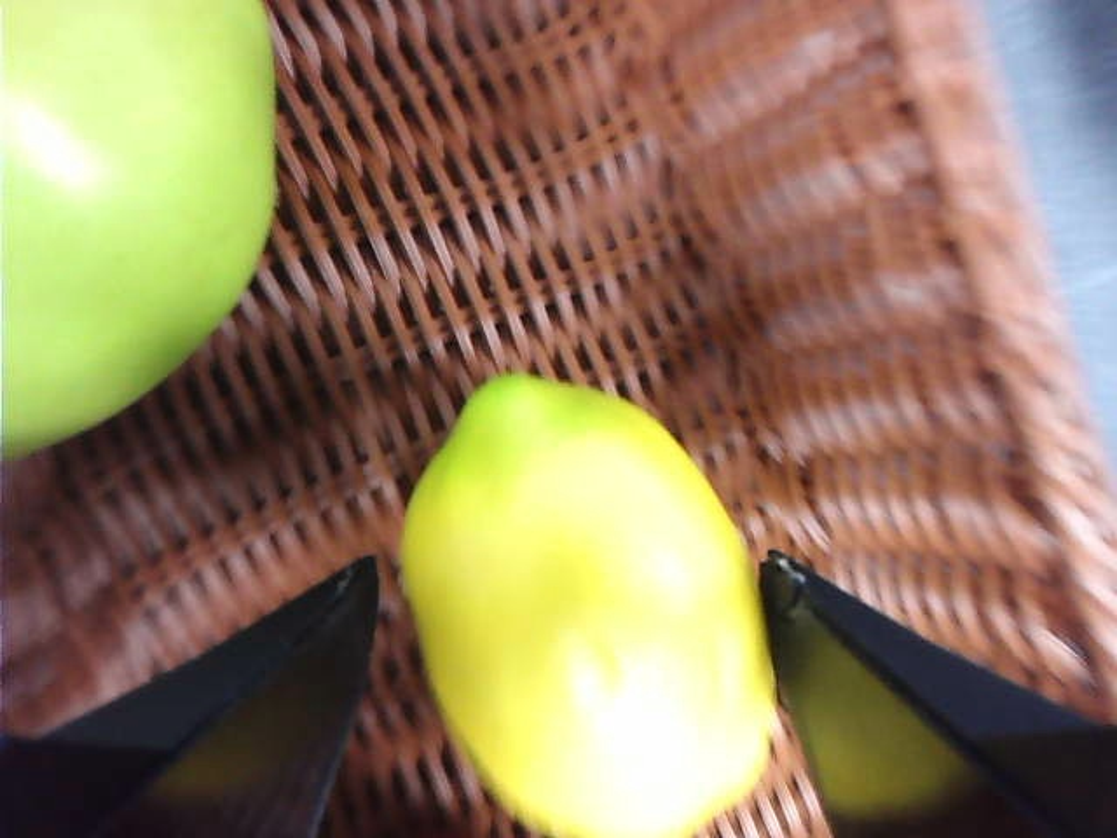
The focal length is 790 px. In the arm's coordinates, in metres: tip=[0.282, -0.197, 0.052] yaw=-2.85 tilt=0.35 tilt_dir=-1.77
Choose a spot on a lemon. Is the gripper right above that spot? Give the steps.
Lemon: at (585, 611)
Going straight down, the gripper lands at: (571, 580)
Gap right in the picture ≈ -0.002 m
Gap up in the picture ≈ 0.001 m
Picture right, in the arm's axes = (cos(yaw), sin(yaw)) = (cos(-2.85), sin(-2.85)) = (-0.958, -0.287)
Picture up, in the arm's axes = (-sin(yaw), cos(yaw)) = (0.287, -0.958)
Move = gap right × picture right + gap up × picture up = -0.002 × (-0.958, -0.287) + 0.001 × (0.287, -0.958) = (0.002, 0.000) m
Goal = tip + move = (0.282, -0.197) + (0.002, 0.000) = (0.284, -0.197) m
Distance to move = √(0.002² + 0.000²) = 0.002 m
Lined up (within 0.02 m)? 0.002 < 0.02, so yes
